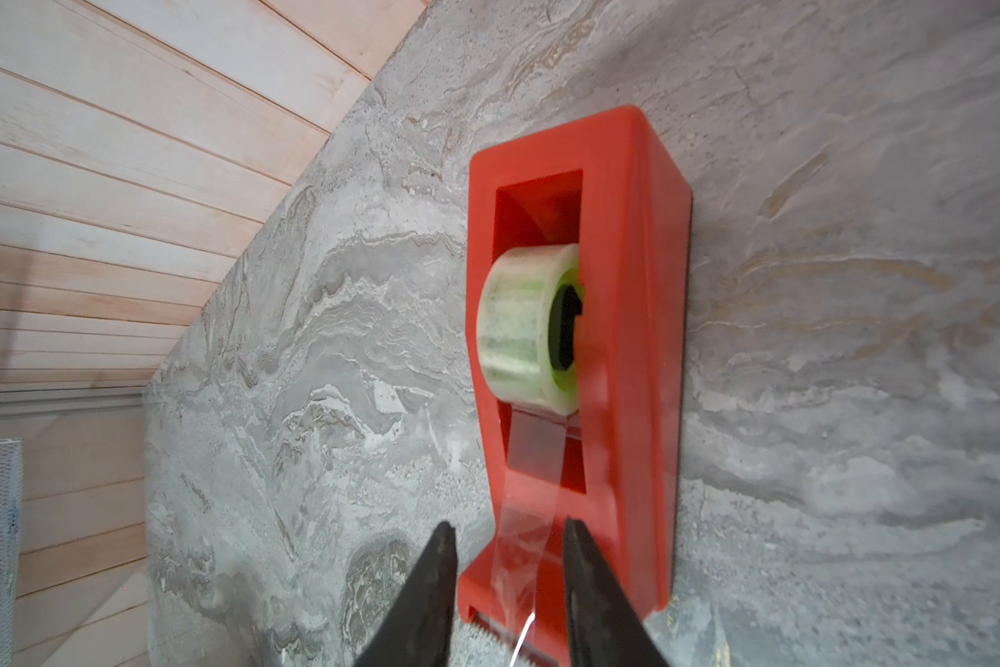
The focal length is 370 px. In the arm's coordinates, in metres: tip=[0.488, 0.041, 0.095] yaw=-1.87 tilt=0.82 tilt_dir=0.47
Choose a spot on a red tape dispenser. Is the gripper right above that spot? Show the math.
Red tape dispenser: pixel (577, 193)
Where the gripper would land: (515, 543)
Gap right in the image ≈ 0.009 m
Gap up in the image ≈ 0.091 m
Image right, in the arm's axes = (cos(yaw), sin(yaw)) = (cos(-1.87), sin(-1.87)) = (-0.295, -0.956)
Image up, in the arm's axes = (-sin(yaw), cos(yaw)) = (0.956, -0.295)
Move = gap right × image right + gap up × image up = 0.009 × (-0.295, -0.956) + 0.091 × (0.956, -0.295) = (0.084, -0.035) m
Target = tip + move = (0.488, 0.041) + (0.084, -0.035) = (0.572, 0.006) m
Distance to move = √(0.084² + (-0.035)²) = 0.091 m
Lined up (within 0.02 m)? 0.091 ≥ 0.02, so no
